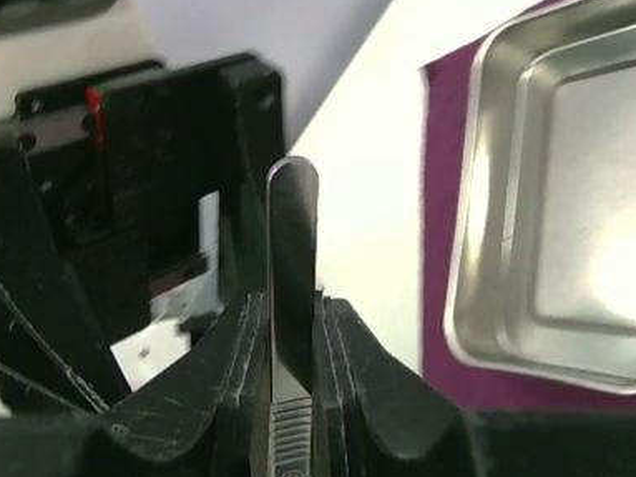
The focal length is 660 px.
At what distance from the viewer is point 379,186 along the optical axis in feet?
2.016

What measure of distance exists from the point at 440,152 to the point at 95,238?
0.386m

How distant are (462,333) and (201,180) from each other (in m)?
0.281

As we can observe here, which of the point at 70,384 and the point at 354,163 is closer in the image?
the point at 70,384

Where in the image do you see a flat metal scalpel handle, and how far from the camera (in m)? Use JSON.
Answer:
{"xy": [293, 220], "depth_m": 0.117}

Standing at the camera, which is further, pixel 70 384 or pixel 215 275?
pixel 215 275

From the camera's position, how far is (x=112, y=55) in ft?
0.644

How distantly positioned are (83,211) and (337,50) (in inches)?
22.09

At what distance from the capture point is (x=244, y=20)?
2.185 ft

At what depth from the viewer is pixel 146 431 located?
0.071 meters

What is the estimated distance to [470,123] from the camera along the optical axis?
1.558 ft

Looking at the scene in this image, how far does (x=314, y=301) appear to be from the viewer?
0.412ft

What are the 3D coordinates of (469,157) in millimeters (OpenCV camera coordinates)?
(109, -59, 474)

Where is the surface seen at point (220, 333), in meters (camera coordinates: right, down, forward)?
(-0.017, 0.016, 0.113)

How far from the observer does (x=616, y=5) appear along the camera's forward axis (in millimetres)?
411

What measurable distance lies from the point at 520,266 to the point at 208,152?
0.302 metres

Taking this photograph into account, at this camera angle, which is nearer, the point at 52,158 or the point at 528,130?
the point at 52,158

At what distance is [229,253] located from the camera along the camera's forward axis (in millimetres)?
234
